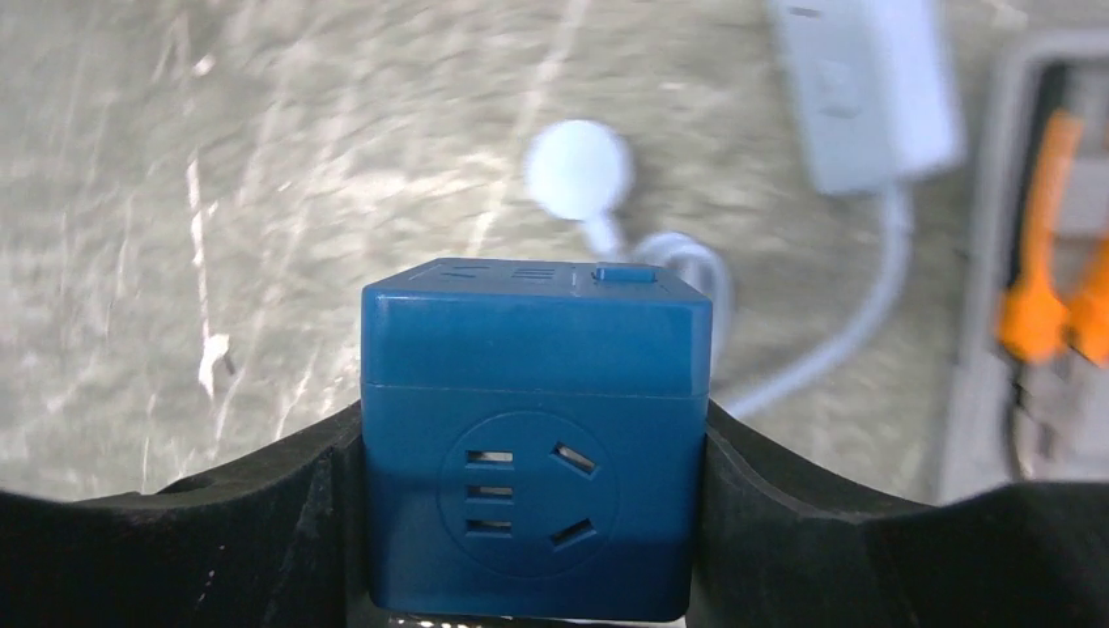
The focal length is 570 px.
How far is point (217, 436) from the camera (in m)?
0.28
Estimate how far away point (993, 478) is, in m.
0.23
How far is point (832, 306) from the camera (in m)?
0.24
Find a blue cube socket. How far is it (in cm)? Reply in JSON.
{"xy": [536, 359], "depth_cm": 9.1}
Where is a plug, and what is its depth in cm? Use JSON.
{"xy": [861, 46], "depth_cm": 19.5}
